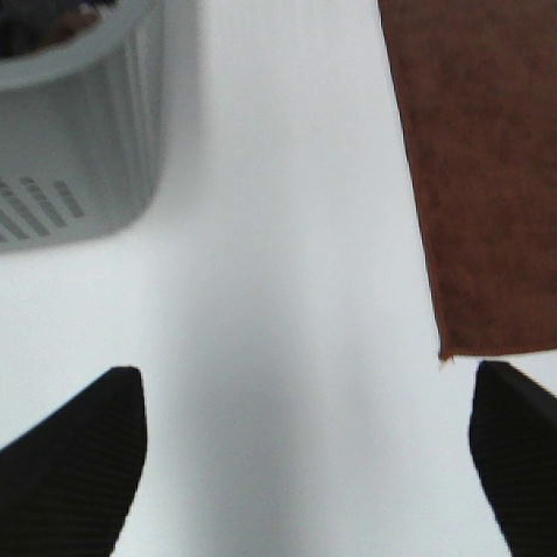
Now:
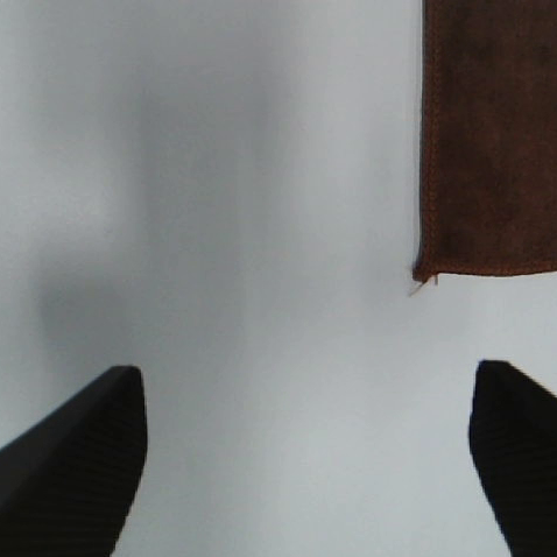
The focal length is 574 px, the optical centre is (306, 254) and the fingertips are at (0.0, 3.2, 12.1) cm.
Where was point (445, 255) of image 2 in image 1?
[455, 345]
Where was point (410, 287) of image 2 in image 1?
[438, 365]
